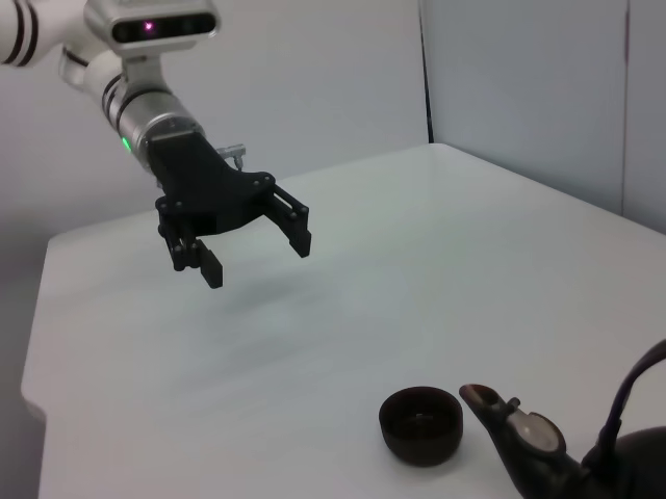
Is the spot at pixel (579, 336) nearer the camera than the spot at pixel (479, 96), or is it the reverse?
Answer:
The spot at pixel (579, 336) sits closer.
How far away from the viewer does the spot at pixel (148, 190) sit?
Answer:
About 86.8 centimetres.
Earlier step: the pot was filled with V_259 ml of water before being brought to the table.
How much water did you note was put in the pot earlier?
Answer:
The pot was filled with V_259 ml of water.
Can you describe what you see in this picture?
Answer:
A robot arm with a black two-fingered gripper hangs over a white table, with a small dark cup and a dark spouted pot near the bottom right.
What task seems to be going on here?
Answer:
It looks like tea or another drink is being poured into a small cup.
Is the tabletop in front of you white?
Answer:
Yes, it is white.
Say the depth of the teacup at (420, 422).
Answer:
39.9 centimetres or so.
